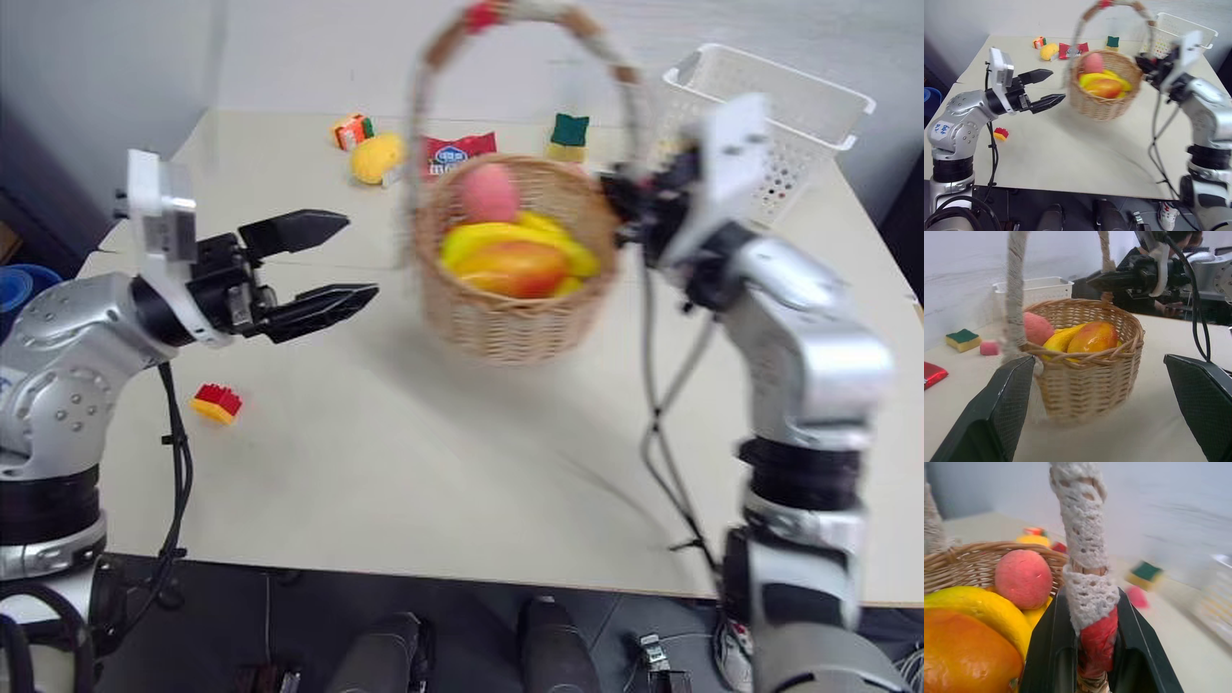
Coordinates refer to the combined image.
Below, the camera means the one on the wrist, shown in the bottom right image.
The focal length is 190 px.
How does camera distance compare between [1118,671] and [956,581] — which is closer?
[1118,671]

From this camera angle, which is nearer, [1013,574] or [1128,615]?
[1128,615]

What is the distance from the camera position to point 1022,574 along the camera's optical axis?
0.596 ft

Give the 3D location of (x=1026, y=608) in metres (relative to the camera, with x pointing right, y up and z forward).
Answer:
(-0.049, -0.033, 0.193)

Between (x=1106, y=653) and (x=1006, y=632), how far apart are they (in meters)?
0.103

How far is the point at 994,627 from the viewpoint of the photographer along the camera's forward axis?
0.145m

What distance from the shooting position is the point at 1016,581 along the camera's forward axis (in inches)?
7.11

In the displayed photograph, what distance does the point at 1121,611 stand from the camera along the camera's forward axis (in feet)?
0.223

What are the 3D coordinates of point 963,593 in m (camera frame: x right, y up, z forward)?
(-0.094, -0.014, 0.159)

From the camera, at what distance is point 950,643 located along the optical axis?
10.0cm

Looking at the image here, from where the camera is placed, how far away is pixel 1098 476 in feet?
0.192

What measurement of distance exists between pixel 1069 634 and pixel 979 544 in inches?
7.52

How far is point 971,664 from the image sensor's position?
3.81 inches

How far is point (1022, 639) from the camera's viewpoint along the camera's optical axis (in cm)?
14.4

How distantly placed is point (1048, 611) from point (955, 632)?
70mm

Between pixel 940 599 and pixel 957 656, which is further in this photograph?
pixel 940 599
